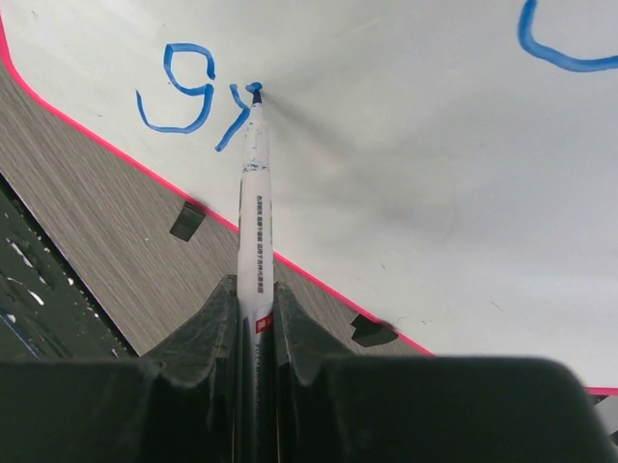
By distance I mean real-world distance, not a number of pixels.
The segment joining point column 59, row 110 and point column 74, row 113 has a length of 0.4 in.
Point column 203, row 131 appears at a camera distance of 7.2 in.
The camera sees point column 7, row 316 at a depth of 11.0 in.
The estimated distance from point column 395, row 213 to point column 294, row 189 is 1.8 in.
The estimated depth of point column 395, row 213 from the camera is 7.1 in.
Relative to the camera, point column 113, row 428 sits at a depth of 1.2 in.
